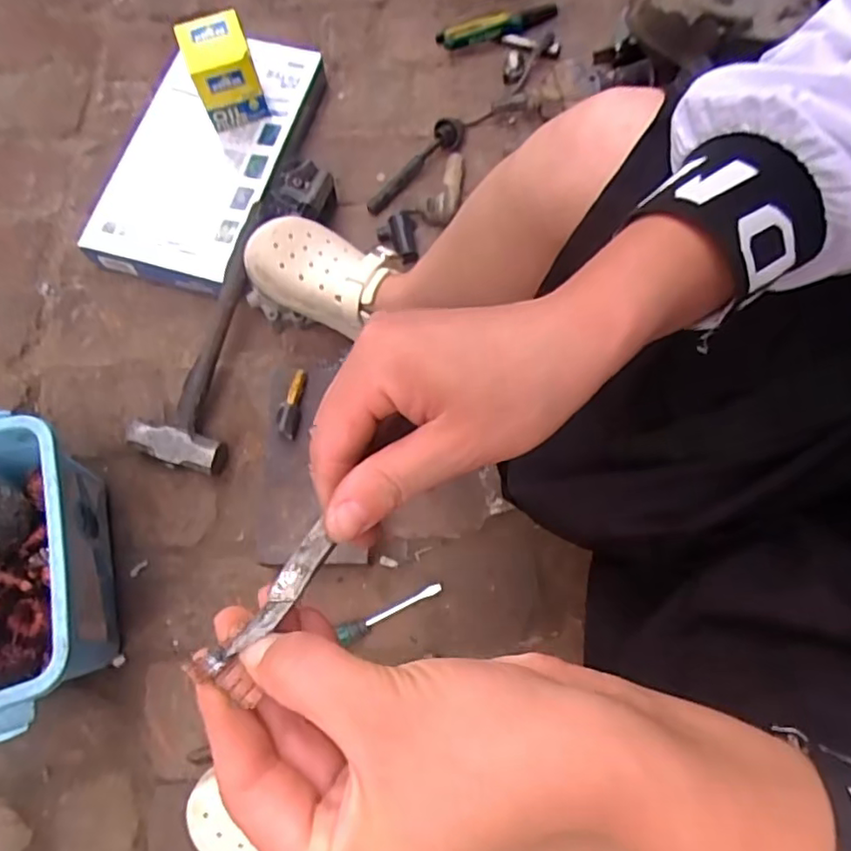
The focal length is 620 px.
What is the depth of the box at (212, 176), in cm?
83.1
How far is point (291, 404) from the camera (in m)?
0.69
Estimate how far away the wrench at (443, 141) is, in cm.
87.4
